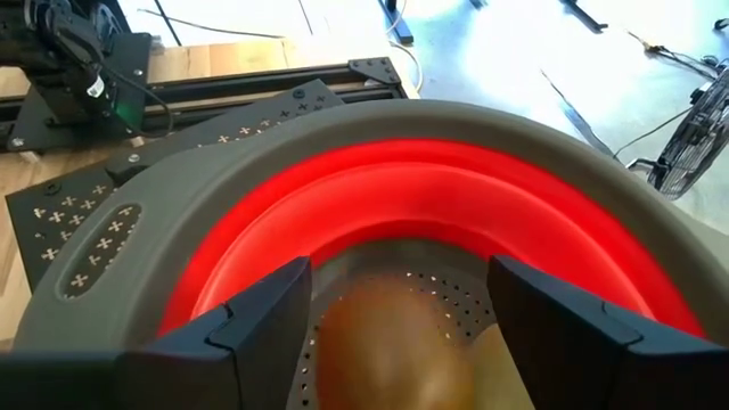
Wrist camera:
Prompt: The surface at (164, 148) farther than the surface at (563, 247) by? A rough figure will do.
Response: 0.07 m

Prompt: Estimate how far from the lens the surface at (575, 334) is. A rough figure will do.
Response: 0.07 m

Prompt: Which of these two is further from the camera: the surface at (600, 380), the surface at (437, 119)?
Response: The surface at (437, 119)

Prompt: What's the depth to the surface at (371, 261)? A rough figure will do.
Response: 0.19 m

